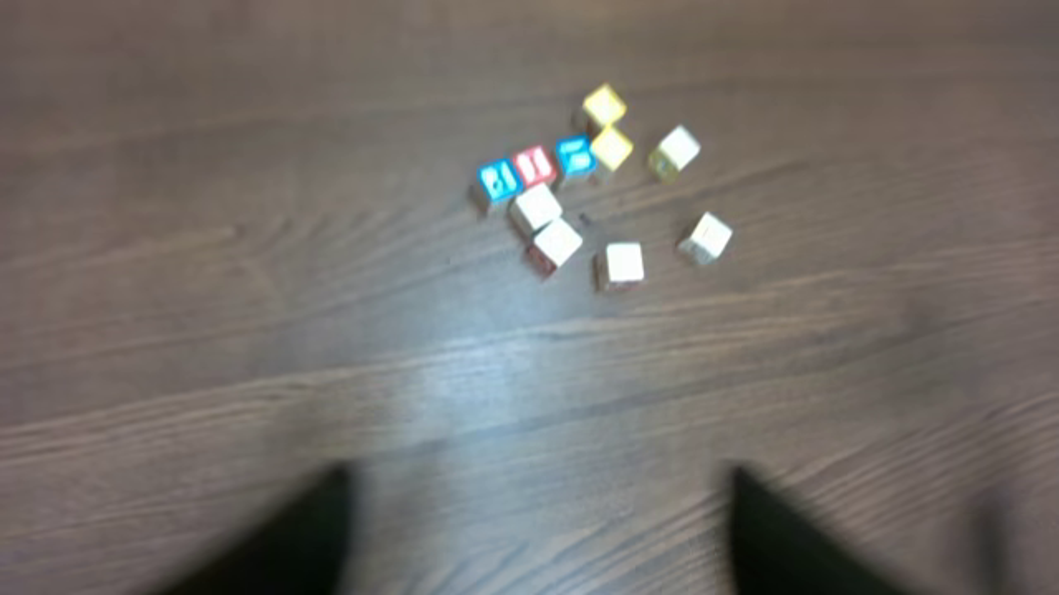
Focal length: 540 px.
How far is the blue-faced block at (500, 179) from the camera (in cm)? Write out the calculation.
True size ≈ 3.4 cm
Endpoints: (477, 190), (515, 173)
Size in pixels = sqrt((515 - 477)^2 + (190 - 173)^2) = 42 px
Distance = focal length * true size / size in pixels = 540 * 3.4 / 42 = 43.7 cm
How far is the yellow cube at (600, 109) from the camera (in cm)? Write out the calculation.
True size ≈ 4.4 cm
Endpoints: (578, 129), (617, 96)
Size in pixels = sqrt((617 - 578)^2 + (129 - 96)^2) = 51 px
Distance = focal length * true size / size in pixels = 540 * 4.4 / 51 = 46.6 cm
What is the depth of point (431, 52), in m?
0.486
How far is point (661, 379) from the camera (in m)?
0.464
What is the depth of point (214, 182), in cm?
41.9
